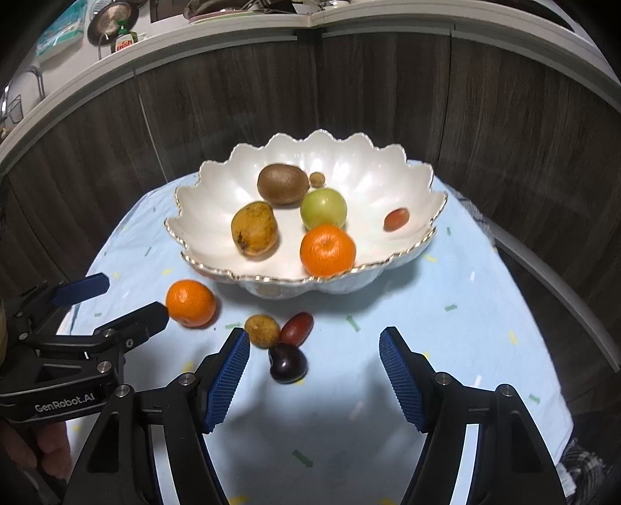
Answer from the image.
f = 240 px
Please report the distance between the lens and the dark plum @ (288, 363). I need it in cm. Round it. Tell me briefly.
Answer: The dark plum @ (288, 363) has a depth from the camera of 15 centimetres.
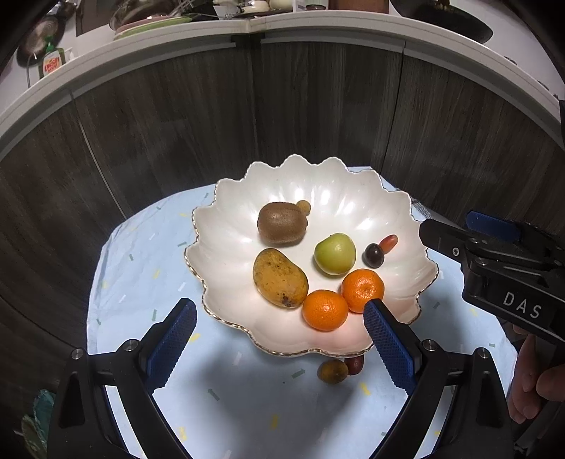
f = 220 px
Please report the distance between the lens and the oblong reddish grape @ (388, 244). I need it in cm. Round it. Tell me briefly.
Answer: The oblong reddish grape @ (388, 244) has a depth from the camera of 25 centimetres.
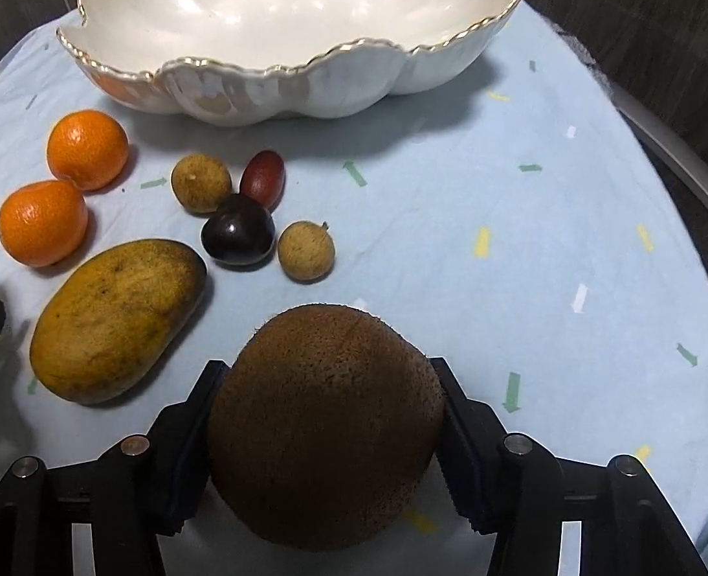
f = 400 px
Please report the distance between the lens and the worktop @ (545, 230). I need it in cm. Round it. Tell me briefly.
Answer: The worktop @ (545, 230) has a depth from the camera of 16 centimetres.
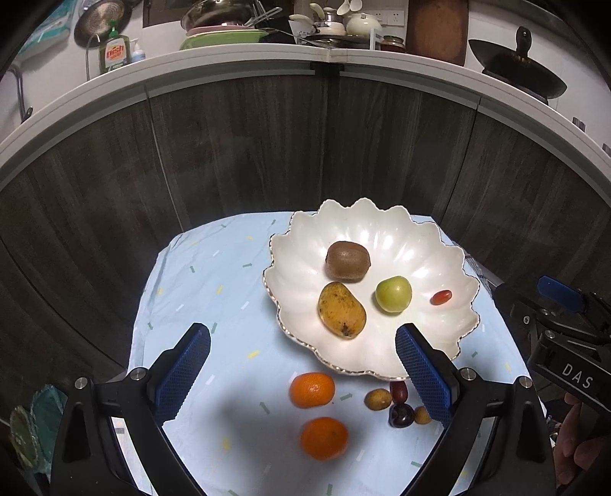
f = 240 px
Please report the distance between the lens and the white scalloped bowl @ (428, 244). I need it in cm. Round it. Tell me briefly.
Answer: The white scalloped bowl @ (428, 244) has a depth from the camera of 33 centimetres.
